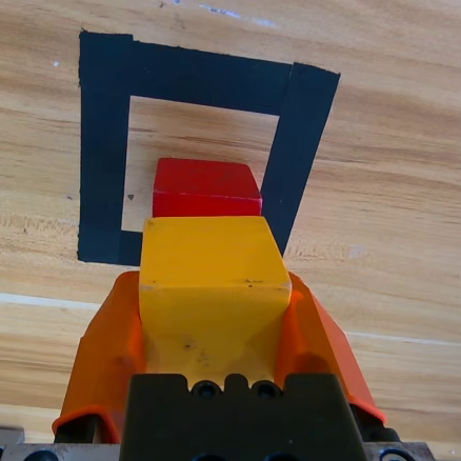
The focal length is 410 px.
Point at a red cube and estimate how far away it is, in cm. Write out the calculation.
Position in the image: (204, 188)
Edge pixels: (154, 187), (257, 187)
Apparent size = 257 - 154 = 103 px
Physical size ~ 4.0 cm
Distance = focal length * physical size / apparent size = 410 * 4.0 / 103 = 15.9 cm
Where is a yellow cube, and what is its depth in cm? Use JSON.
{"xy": [214, 277], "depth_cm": 11.8}
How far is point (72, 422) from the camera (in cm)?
8.7
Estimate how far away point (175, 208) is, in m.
0.149
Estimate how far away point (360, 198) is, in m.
0.192
